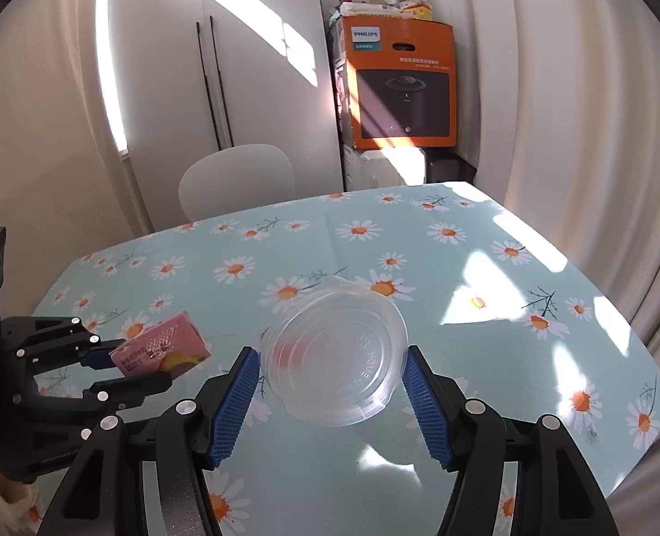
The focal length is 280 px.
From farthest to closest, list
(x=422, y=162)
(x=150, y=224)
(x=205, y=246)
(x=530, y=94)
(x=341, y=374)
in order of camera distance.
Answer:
(x=150, y=224) > (x=422, y=162) > (x=530, y=94) > (x=205, y=246) > (x=341, y=374)

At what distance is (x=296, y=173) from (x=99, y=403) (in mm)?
1240

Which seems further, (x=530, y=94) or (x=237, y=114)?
(x=237, y=114)

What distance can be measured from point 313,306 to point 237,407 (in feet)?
0.17

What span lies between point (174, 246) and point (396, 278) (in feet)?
1.27

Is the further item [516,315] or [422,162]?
[422,162]

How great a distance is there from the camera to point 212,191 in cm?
85.0

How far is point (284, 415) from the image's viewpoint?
19.3 centimetres

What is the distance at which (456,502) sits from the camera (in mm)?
39

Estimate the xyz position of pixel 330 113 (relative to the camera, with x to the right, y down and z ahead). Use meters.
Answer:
(0.006, -0.683, 1.113)

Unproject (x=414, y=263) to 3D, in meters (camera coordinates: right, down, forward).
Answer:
(0.103, -0.006, 0.333)

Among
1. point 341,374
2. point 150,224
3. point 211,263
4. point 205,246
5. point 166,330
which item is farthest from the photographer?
point 150,224

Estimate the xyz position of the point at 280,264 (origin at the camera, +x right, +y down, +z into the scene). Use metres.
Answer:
(-0.063, -0.005, 0.362)

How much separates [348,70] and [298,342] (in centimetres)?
98.2

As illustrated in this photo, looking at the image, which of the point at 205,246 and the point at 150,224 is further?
the point at 150,224

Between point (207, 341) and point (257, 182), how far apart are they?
0.70 meters

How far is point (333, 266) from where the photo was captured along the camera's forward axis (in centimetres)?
34.5

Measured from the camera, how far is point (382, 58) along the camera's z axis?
768mm

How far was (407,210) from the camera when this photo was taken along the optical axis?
1.495 ft

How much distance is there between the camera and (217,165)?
834 mm

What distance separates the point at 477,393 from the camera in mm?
185

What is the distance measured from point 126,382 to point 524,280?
1.296 feet

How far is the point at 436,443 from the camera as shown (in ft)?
0.22
